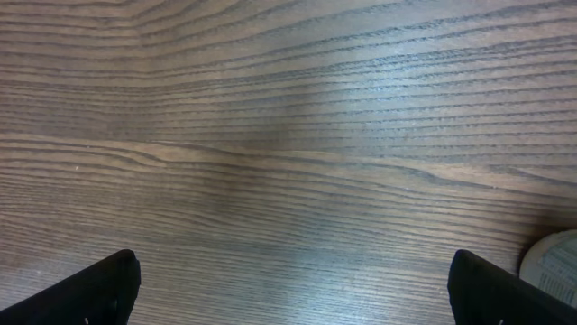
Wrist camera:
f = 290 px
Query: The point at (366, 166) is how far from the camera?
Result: Approximately 20.6 cm.
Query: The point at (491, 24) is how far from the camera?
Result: Approximately 18.3 cm.
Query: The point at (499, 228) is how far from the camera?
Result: Approximately 20.4 cm.
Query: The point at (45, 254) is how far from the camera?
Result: Approximately 24.6 cm.
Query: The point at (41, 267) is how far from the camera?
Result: Approximately 24.9 cm.
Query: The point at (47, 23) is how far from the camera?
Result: Approximately 21.2 cm.
